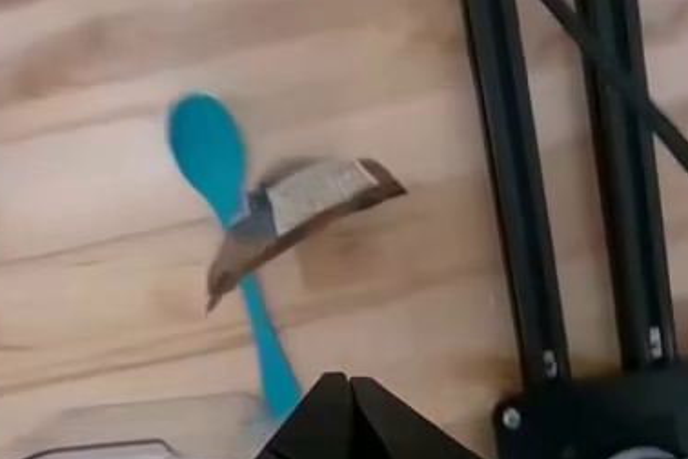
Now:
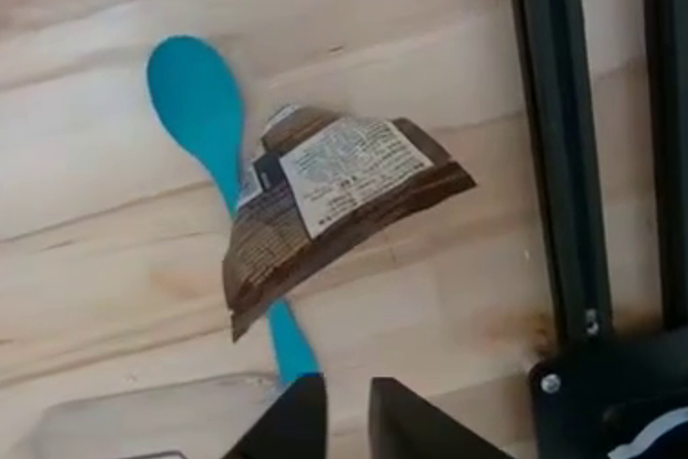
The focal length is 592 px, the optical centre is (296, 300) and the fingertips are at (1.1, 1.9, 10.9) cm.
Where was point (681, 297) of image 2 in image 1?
[633, 345]
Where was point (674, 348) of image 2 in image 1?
[630, 392]
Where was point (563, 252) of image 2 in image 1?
[521, 296]
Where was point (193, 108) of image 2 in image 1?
[205, 155]
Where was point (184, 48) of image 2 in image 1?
[202, 105]
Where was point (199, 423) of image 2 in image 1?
[188, 435]
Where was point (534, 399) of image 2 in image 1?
[497, 434]
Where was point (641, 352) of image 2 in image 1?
[599, 393]
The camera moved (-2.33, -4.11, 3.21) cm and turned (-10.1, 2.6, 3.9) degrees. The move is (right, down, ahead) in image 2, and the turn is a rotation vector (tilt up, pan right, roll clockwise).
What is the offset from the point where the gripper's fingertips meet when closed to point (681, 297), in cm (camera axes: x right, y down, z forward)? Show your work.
Same point in image 1: (633, 345)
Lens distortion: small
Without the rotation = (633, 345) rotated by (10.1, -2.6, -3.9) degrees = (599, 219)
Parallax in x = 599 - 681 = -82 px
Pixels from centre = 599 - 296 = 303 px
Depth = (focal length * move right - pixels from centre * move ahead) / parallax = (592 * (-2.33) - 303 * 3.21) / (-82) = (-1379.36 - 972.63) / (-82) = -2351.99 / (-82) = 28.7 cm
Right of the camera: about 18.9 cm
Down from the camera: about -0.1 cm
From the fingertips = (right, down, depth) - fingertips = (18.9, -0.1, 28.7) - (1.1, 1.9, 10.9) = (17.8, -2.0, 17.8) cm
Is that point where the fingertips would close? no
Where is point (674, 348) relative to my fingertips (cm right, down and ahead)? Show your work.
Same point in image 1: (630, 392)
Lens distortion: small
Without the rotation = (630, 392) rotated by (10.1, -2.6, -3.9) degrees = (595, 265)
Parallax in y = 265 - 348 = -83 px
Pixels from centre = 265 - 300 = -35 px
Depth = (focal length * move down - pixels from centre * move ahead) / parallax = (592 * (-4.11) - (-35) * 3.21) / (-83) = (-2433.12 - (-112.35)) / (-83) = -2320.77 / (-83) = 28.0 cm
Right of the camera: about 18.1 cm
Down from the camera: about 2.3 cm
From the fingertips = (right, down, depth) - fingertips = (18.1, 2.3, 28.0) - (1.1, 1.9, 10.9) = (17.0, 0.4, 17.1) cm
Is that point where the fingertips would close? no
